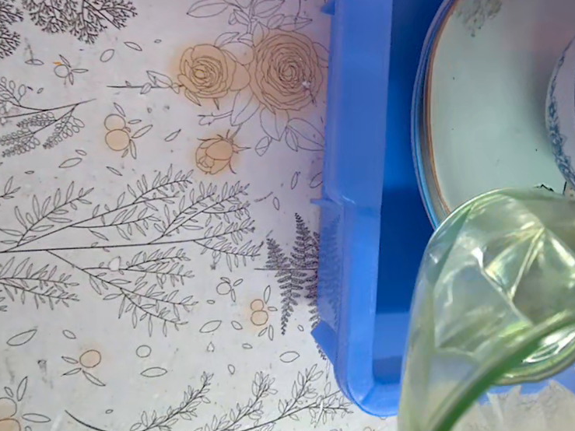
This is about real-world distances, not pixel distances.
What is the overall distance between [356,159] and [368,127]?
0.48 inches

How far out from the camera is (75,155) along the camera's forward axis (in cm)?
27.3

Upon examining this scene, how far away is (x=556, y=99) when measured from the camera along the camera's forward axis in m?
0.242

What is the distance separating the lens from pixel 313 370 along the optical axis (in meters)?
0.305

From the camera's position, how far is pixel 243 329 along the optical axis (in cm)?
29.5

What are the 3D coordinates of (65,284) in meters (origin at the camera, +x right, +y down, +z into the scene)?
(-0.098, 0.028, 0.277)

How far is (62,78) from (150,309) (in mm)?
111

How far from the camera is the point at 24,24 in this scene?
264 mm

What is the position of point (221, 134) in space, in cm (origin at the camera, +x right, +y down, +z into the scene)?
(-3.1, -4.0, 28.5)

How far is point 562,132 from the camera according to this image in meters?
0.238

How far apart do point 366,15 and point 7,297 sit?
0.651 feet

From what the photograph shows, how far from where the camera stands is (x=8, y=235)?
271mm

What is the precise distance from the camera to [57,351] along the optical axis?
27.8cm

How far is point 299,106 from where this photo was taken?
0.293 metres

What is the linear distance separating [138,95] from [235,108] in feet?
0.150

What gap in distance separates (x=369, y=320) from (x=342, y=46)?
0.325 ft

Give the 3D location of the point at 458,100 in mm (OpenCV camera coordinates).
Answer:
(93, -58, 268)

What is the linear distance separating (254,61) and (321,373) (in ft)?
0.544
